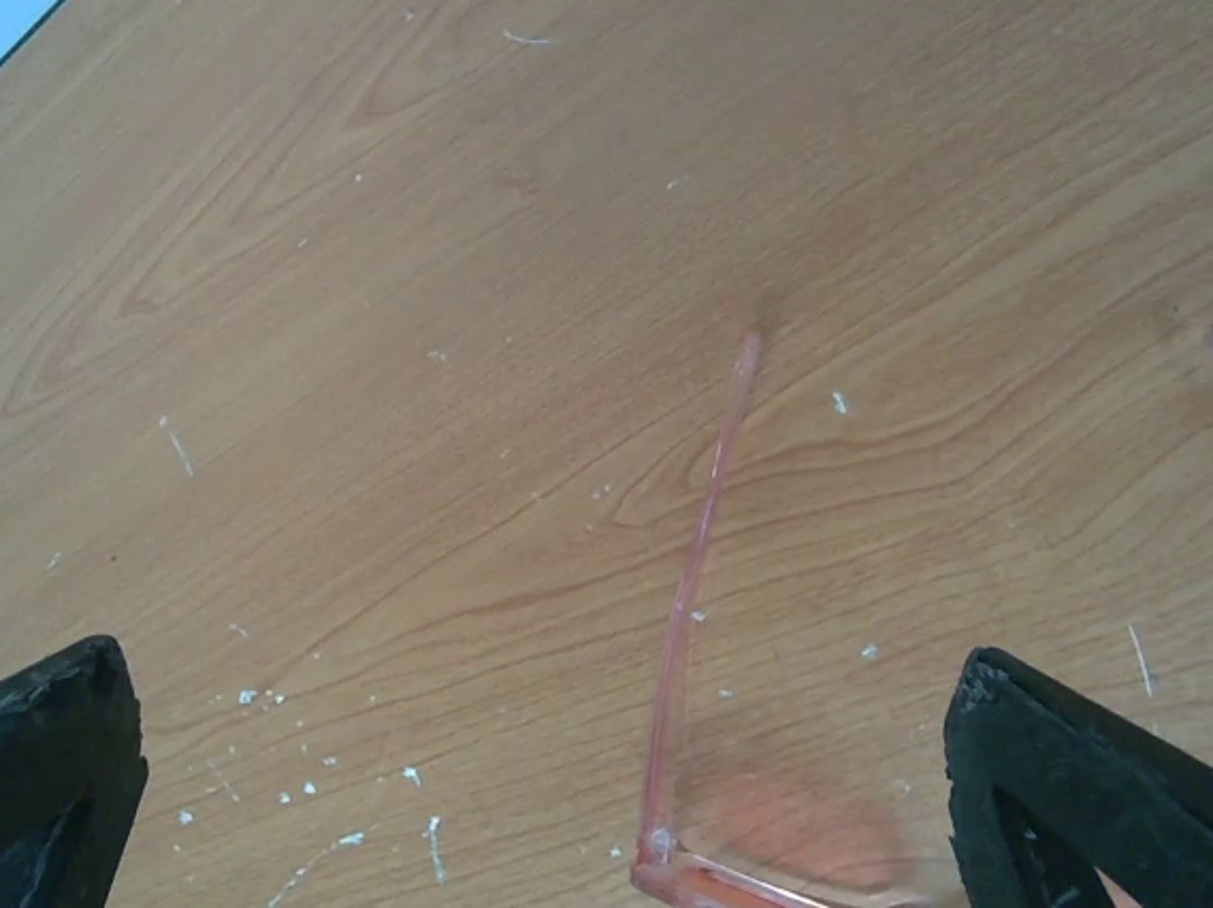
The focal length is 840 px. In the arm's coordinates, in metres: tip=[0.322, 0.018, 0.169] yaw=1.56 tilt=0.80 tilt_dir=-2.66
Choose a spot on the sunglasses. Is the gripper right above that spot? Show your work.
Sunglasses: pixel (668, 715)
Where the gripper would land: (796, 610)
Gap right in the picture: about -0.039 m
Gap up in the picture: about -0.031 m
Picture right, in the arm's axes = (cos(yaw), sin(yaw)) = (cos(1.56), sin(1.56)) = (0.011, 1.000)
Picture up, in the arm's axes = (-sin(yaw), cos(yaw)) = (-1.000, 0.011)
Move = gap right * picture right + gap up * picture up = -0.039 * (0.011, 1.000) + (-0.031) * (-1.000, 0.011) = (0.031, -0.039) m
Target = tip + move = (0.322, 0.018) + (0.031, -0.039) = (0.353, -0.021) m
Length of the move = sqrt(0.031^2 + (-0.039)^2) = 0.050 m
Lined up (within 0.02 m)? 0.050 >= 0.02, so no
